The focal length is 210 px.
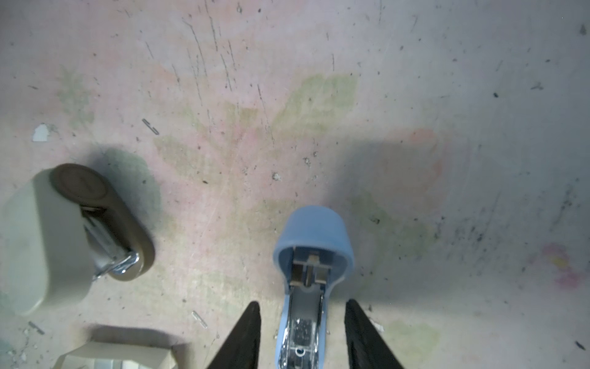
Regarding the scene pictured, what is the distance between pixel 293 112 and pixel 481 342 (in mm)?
162

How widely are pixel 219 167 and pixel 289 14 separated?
8.7 cm

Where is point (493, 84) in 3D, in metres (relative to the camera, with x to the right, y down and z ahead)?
(0.101, -0.053, 0.108)

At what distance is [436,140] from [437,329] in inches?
3.93

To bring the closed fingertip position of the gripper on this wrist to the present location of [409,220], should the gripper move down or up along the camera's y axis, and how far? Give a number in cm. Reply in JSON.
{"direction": "up", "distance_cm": 3.6}

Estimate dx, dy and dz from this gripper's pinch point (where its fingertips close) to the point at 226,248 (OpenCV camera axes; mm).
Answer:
(-43, -19, 30)

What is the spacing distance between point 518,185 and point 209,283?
18.1 cm

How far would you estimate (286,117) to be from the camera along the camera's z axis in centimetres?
11.6

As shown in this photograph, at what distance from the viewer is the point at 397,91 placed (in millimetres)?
112

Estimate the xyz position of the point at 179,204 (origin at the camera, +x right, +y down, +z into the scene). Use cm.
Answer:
(-7.2, 0.6, 12.4)

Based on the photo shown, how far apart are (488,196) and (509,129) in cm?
3.4

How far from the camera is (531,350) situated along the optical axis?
11.6cm

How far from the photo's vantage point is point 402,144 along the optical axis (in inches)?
4.46

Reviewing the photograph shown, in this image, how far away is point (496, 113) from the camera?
0.357 ft

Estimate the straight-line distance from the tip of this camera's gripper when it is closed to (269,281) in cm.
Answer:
3.4

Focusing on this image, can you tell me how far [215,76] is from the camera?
117 millimetres

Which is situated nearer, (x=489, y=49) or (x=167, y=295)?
(x=489, y=49)

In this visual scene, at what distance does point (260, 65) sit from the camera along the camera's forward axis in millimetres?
115

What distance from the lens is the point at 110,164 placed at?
125 millimetres

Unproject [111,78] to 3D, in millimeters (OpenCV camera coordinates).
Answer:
(-110, -62, 121)

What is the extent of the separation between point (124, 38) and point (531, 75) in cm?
22.1

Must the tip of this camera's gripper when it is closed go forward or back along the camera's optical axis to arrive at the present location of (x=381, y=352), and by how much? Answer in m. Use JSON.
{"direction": "back", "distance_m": 0.029}

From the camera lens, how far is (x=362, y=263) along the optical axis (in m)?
0.119
